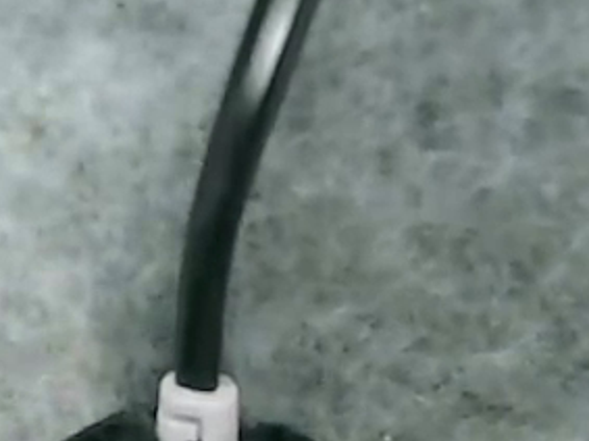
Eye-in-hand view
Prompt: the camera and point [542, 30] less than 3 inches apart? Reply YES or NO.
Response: NO

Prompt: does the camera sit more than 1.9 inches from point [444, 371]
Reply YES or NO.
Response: YES

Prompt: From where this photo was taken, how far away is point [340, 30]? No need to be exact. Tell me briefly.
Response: 4 inches or so.

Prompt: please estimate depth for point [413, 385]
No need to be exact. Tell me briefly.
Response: Approximately 5 inches.

